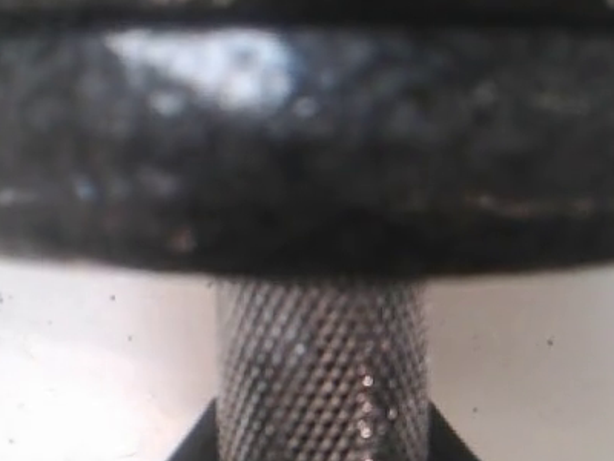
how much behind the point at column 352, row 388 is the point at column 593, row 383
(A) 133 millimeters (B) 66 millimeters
B
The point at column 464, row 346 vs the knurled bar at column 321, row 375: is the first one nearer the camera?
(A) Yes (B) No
B
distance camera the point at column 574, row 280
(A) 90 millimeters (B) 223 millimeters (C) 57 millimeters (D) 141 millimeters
D
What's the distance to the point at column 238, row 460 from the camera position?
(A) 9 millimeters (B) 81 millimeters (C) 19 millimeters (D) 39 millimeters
B
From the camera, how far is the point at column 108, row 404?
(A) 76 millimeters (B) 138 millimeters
B
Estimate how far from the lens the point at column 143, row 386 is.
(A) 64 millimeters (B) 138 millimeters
B
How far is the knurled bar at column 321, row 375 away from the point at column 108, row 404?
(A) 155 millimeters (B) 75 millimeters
B
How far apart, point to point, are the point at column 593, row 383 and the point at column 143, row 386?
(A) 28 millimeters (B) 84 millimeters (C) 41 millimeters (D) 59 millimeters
B
